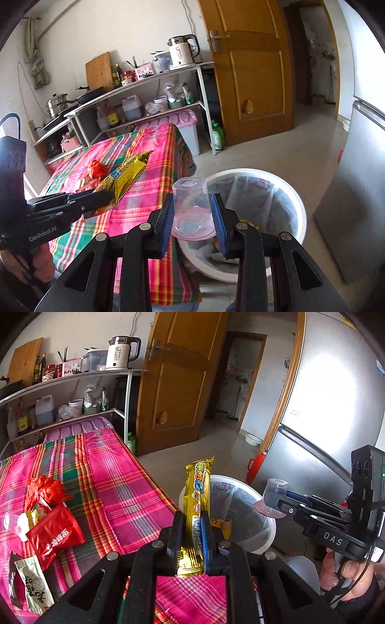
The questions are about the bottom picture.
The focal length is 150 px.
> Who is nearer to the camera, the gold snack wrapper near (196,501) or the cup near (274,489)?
The gold snack wrapper, by the look of it.
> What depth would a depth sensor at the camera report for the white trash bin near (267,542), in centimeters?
25.9 centimeters or so.
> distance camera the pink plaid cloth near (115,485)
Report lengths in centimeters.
It's 24.5 centimeters away.
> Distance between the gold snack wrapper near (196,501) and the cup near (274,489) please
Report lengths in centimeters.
It comes to 10.7 centimeters.
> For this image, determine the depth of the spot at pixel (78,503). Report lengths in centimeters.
Around 19.1 centimeters.
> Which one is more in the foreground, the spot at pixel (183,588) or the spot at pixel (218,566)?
It looks like the spot at pixel (218,566) is nearer.
